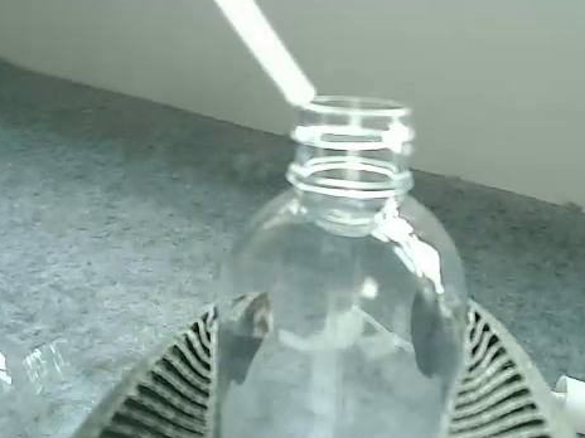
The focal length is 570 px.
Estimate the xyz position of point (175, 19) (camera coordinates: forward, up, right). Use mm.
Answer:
(536, 186, -108)

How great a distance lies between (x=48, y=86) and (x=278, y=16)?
0.275 meters

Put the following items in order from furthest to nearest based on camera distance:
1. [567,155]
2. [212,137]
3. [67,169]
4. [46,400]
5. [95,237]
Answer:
[212,137], [67,169], [567,155], [95,237], [46,400]

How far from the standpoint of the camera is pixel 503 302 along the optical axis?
1.096ft

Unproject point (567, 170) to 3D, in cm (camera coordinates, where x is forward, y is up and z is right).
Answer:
(42.4, 3.7, 21.4)

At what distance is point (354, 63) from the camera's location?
0.472m

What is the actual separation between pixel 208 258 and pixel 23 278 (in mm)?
101

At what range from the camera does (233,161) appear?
479mm

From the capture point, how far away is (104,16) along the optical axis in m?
0.575

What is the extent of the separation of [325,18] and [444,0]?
10.1 centimetres

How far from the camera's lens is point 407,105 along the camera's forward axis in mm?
466

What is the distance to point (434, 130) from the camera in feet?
1.524

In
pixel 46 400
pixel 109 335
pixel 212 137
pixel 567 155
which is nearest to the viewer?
pixel 46 400

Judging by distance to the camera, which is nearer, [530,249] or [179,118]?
[530,249]

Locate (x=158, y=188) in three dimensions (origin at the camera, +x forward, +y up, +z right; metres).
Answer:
(0.435, 0.023, -0.099)

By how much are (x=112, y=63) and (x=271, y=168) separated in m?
0.238

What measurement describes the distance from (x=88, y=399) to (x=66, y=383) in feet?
0.052

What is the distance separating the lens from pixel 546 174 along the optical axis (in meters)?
0.434

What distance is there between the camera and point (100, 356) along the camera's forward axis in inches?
11.36

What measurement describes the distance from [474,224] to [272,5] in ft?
0.825

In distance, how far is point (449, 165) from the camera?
1.543 feet

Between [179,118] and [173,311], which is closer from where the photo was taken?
[173,311]

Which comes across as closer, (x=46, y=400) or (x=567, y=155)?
(x=46, y=400)
